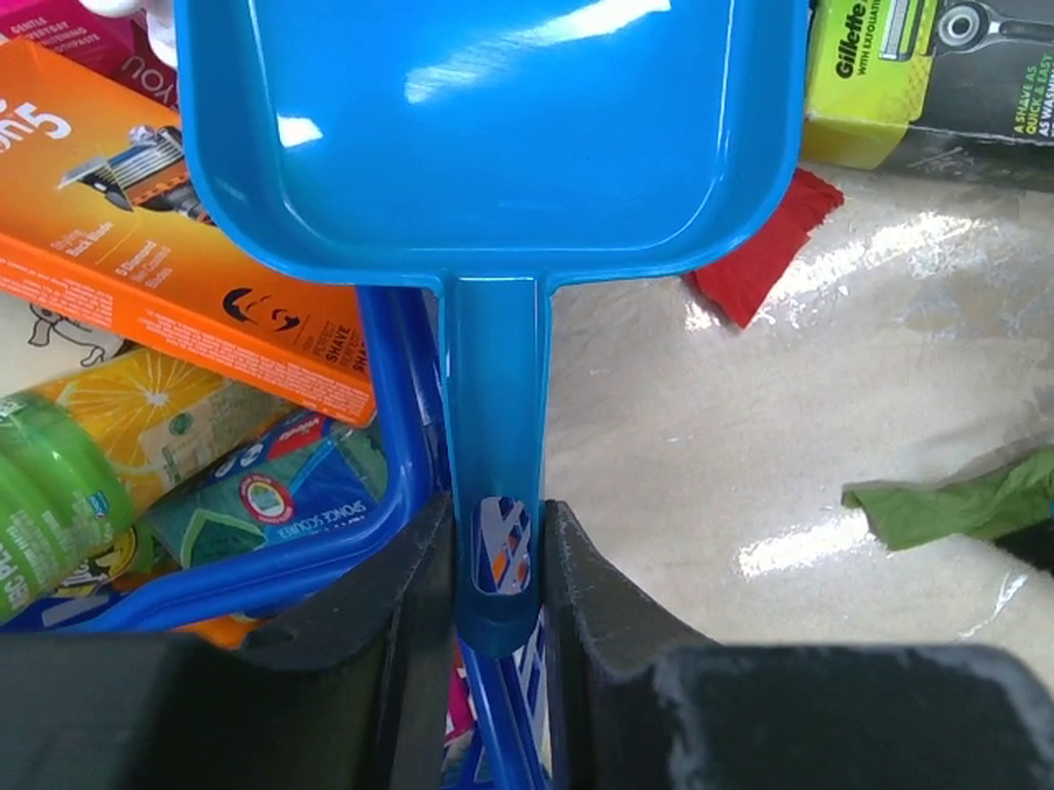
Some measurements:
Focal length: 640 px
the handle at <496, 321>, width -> 0.7 in.
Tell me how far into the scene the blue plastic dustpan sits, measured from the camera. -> 5.3 in.
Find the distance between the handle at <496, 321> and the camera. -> 4.9 in.
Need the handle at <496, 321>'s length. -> 3.1 in.
